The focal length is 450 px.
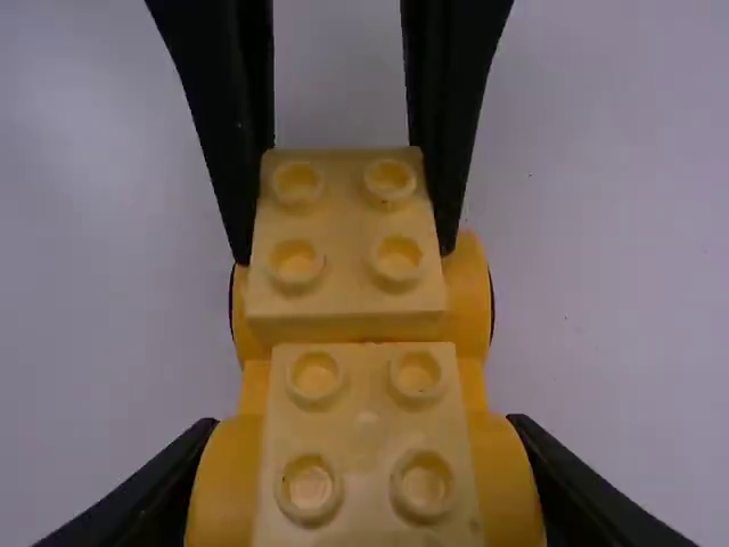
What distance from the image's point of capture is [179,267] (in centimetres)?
13.8

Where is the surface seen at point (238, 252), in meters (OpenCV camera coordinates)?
(-0.023, -0.005, 0.083)

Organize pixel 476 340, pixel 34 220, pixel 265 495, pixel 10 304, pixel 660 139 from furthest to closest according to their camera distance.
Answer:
pixel 660 139
pixel 34 220
pixel 10 304
pixel 476 340
pixel 265 495

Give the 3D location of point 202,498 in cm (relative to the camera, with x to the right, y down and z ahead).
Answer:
(-2.3, 3.2, 6.4)

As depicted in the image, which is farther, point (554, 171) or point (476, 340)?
point (554, 171)

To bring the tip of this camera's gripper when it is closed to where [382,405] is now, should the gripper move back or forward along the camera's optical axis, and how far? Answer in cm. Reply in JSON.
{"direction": "back", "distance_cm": 2.6}

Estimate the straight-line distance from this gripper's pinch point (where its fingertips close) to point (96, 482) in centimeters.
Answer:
6.3

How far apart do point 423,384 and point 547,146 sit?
0.136 meters

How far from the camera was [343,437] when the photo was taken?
6.6cm

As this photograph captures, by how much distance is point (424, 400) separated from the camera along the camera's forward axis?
6.9cm

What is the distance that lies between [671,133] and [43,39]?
300 millimetres

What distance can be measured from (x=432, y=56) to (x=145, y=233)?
114 mm

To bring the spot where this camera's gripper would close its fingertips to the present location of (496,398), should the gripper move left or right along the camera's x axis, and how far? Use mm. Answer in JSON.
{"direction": "right", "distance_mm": 32}

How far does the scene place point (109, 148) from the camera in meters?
0.174

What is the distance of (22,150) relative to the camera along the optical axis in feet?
0.567

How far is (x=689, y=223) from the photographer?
0.149 m

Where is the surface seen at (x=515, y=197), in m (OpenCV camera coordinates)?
(0.052, -0.028, 0.156)

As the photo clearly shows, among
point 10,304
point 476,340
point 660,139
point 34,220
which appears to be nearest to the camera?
point 476,340

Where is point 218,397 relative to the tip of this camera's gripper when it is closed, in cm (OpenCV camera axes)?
(-3.8, -0.5, 1.8)

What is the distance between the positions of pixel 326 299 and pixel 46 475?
84 millimetres

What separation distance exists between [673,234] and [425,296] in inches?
4.68

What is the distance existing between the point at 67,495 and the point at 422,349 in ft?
0.289

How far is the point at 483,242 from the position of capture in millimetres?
144

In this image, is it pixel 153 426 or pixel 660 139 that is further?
pixel 660 139

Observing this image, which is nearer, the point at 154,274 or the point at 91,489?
the point at 91,489

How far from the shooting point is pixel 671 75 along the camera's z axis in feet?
0.674

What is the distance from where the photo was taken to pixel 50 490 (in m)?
0.100
